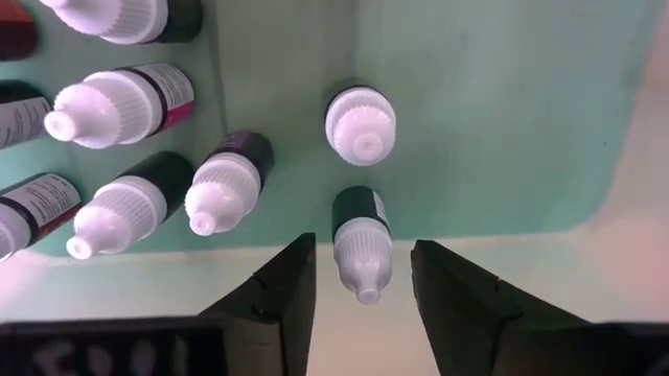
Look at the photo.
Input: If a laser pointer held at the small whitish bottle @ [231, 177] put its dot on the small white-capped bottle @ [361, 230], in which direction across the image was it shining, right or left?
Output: right
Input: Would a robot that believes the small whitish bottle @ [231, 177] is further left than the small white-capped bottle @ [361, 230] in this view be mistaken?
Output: no
